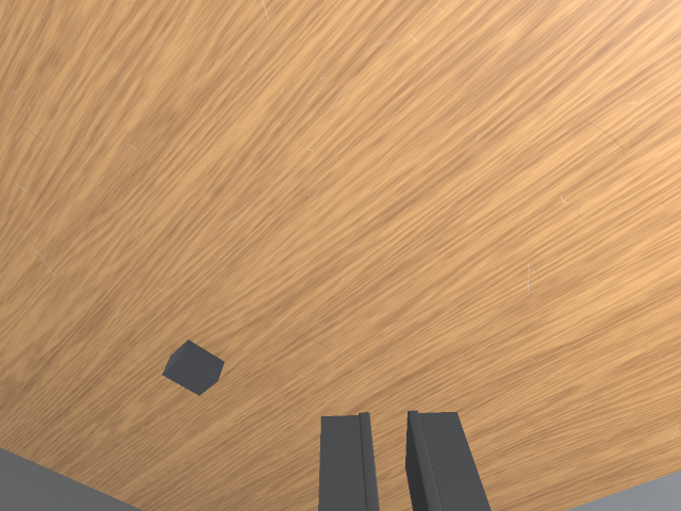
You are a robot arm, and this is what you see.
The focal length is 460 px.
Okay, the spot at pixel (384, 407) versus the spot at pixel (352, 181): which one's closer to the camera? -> the spot at pixel (352, 181)
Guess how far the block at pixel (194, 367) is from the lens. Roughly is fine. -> 352 millimeters
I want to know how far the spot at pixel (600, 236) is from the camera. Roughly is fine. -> 294 millimeters
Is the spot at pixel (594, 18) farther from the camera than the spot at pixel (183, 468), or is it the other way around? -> the spot at pixel (183, 468)
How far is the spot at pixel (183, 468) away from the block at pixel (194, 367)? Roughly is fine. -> 189 millimeters
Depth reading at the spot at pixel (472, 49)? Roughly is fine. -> 234 millimeters
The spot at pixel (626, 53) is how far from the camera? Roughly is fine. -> 232 millimeters
